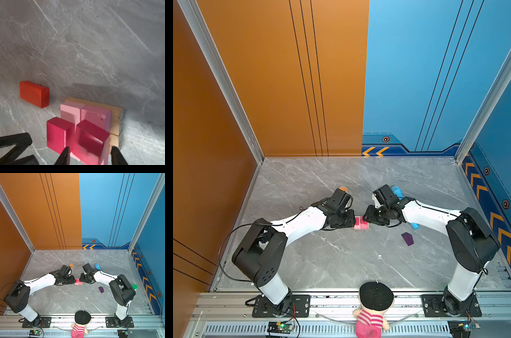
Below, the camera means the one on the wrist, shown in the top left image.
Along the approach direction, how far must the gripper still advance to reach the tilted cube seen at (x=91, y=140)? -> Along where the gripper points, the separation between its tips and the tilted cube seen at (x=91, y=140) is 0.007 meters.
